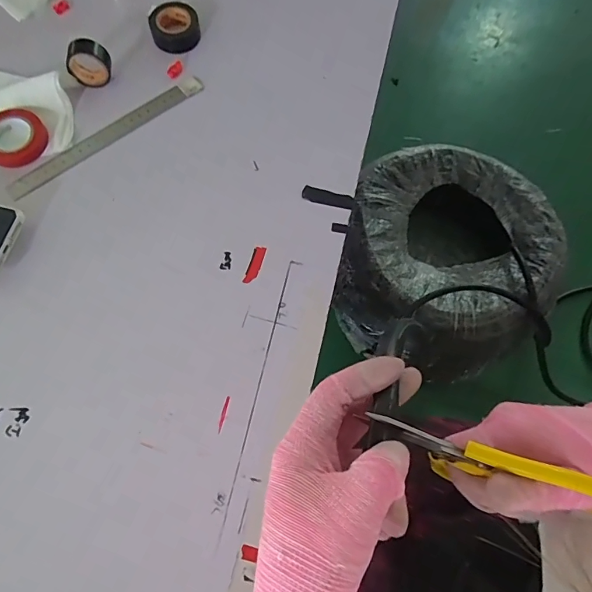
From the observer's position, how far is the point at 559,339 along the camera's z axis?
111.4 centimetres

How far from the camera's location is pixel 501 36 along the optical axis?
1529 mm

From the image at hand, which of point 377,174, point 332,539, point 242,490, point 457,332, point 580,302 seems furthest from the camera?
point 580,302

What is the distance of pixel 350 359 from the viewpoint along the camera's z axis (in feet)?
3.543

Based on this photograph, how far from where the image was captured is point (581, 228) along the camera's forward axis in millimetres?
1690

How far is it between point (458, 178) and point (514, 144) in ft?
2.229

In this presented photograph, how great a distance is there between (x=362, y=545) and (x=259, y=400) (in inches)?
6.65

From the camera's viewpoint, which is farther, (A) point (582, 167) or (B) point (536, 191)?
(A) point (582, 167)

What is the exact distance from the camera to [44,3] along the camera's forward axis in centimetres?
47.7

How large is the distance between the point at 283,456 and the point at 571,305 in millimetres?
1193

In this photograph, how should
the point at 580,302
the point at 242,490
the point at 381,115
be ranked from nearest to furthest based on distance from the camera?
the point at 242,490
the point at 580,302
the point at 381,115

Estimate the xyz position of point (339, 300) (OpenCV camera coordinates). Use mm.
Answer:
(102, 13, 1016)

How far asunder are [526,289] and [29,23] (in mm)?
997

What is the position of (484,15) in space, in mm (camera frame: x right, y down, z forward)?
(643, -960, 1551)

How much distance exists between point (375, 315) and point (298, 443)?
74.2cm

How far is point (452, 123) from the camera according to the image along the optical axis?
5.013 ft

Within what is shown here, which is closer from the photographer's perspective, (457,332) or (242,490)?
(242,490)

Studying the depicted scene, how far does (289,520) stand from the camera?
199mm

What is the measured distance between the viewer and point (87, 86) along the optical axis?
438 mm

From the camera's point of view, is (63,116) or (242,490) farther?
(63,116)

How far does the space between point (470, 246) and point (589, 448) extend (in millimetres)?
1013

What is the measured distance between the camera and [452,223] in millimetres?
1161

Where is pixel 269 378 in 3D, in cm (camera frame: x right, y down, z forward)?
(-2.3, 7.2, 35.2)
